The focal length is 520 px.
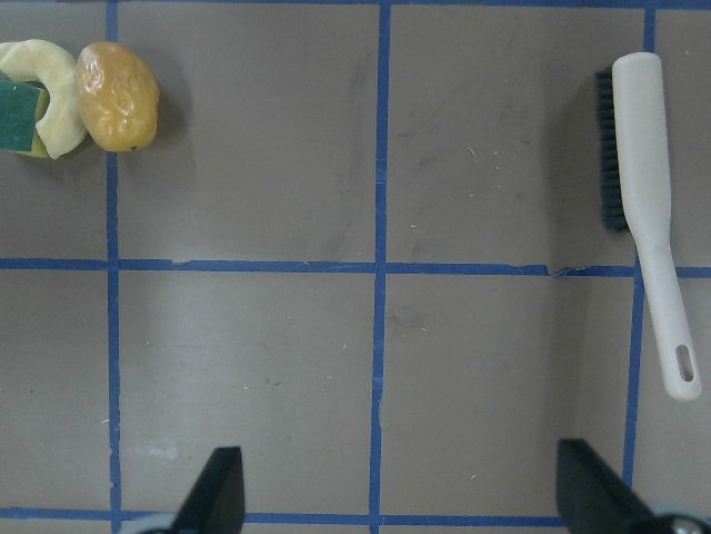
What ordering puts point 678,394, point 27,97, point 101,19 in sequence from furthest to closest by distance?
point 101,19 → point 27,97 → point 678,394

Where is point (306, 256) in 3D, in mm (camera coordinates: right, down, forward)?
(-46, -11, 468)

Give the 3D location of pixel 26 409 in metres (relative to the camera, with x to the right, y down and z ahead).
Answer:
(-0.309, 0.131, 0.479)

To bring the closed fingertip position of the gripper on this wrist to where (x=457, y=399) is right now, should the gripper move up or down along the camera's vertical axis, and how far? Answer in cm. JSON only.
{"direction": "down", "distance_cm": 6.3}

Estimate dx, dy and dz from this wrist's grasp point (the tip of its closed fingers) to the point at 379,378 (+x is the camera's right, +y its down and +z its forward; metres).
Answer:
(0.008, 0.043, 0.315)

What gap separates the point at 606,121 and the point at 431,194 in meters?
0.167

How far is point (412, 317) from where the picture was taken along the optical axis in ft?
1.547

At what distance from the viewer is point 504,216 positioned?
465 millimetres

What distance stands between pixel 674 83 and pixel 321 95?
0.314m

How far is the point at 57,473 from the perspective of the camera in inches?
19.02

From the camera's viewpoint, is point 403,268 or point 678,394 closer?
point 678,394

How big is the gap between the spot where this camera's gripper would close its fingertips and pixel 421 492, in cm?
36.0

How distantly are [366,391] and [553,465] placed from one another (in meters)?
0.196

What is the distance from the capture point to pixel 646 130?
16.06 inches

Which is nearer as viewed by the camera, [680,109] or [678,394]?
[678,394]

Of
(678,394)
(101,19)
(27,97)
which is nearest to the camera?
(678,394)

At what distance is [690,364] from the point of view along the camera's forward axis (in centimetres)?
39.0

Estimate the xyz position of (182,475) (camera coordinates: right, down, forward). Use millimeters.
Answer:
(-163, 193, 483)

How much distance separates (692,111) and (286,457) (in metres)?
0.484

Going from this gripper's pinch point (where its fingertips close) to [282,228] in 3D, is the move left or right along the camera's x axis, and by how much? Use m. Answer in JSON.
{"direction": "left", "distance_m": 0.079}

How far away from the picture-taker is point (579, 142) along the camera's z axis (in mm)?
460

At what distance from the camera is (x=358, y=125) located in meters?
0.460

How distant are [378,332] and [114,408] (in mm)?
255

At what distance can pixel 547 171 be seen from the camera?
462 mm

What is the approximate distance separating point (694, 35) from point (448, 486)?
46.4cm

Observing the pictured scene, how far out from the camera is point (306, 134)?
1.511ft
